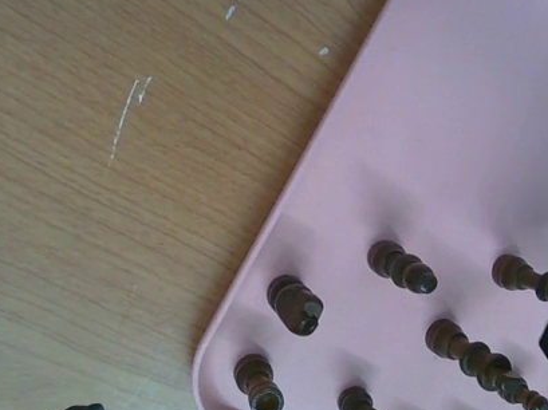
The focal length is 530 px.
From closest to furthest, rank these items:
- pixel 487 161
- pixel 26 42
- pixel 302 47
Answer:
pixel 26 42, pixel 302 47, pixel 487 161

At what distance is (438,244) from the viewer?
0.24 m

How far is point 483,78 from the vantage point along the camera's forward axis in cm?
23.7

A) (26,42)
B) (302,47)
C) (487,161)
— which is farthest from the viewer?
(487,161)

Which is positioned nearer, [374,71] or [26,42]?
[26,42]

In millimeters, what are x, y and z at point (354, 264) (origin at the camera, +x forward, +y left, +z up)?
(232, -36, -27)

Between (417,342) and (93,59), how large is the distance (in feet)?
0.60

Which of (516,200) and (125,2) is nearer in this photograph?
(125,2)

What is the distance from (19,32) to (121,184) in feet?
0.20

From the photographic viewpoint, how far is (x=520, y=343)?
0.854 ft

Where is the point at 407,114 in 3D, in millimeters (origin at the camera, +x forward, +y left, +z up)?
(230, -59, 40)

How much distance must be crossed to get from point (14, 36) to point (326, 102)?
0.380 feet

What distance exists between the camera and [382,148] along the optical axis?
229 mm

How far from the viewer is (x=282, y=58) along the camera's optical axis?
0.713ft

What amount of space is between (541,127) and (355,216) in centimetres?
10.6

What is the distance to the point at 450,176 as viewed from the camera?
9.40 inches

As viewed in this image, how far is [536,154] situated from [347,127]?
0.10 m

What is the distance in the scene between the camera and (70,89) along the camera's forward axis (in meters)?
0.20

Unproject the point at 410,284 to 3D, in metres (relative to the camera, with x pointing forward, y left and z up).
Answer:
(0.200, -0.054, -0.031)

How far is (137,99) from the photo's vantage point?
0.21 metres

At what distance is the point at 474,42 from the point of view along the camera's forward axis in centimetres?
23.4

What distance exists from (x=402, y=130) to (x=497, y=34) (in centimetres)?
6.4

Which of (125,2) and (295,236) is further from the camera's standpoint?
(295,236)
